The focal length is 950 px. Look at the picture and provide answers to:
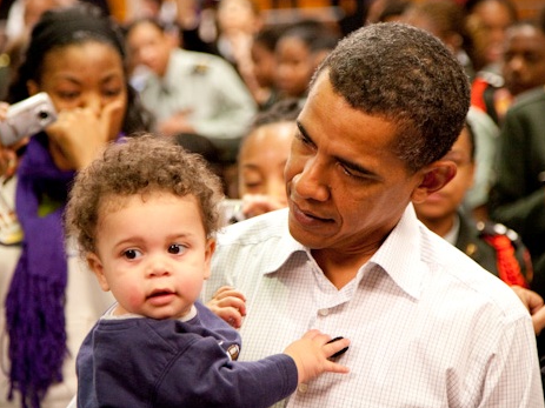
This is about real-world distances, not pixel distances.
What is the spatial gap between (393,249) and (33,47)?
1.39 metres

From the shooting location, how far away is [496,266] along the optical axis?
2.94m

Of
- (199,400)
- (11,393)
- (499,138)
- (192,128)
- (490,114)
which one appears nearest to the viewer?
(199,400)

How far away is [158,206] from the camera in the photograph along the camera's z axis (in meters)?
1.72

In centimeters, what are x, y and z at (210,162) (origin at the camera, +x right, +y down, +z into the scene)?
(-23, -15, 357)

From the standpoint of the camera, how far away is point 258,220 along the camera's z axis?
6.71 feet

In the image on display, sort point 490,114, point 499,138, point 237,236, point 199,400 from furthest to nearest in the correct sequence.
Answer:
1. point 490,114
2. point 499,138
3. point 237,236
4. point 199,400

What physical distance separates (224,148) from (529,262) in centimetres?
204

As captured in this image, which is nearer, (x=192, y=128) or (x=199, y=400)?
(x=199, y=400)

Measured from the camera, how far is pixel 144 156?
5.79ft

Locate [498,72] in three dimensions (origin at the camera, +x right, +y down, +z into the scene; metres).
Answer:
(1.47, -0.86, 6.18)

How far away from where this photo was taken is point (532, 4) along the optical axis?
1503 cm

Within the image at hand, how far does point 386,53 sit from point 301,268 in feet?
1.51

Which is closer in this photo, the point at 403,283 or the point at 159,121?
the point at 403,283

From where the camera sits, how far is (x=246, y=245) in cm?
200

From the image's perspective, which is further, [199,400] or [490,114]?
[490,114]

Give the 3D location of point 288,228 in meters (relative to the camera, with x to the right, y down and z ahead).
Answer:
(0.03, 0.05, 1.86)

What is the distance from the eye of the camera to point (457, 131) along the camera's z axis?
1854mm

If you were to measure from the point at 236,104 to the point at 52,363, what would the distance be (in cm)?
436

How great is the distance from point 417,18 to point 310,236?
401cm

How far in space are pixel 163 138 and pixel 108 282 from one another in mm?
392

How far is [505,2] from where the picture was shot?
24.1 feet

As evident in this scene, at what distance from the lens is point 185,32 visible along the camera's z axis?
8.63 meters
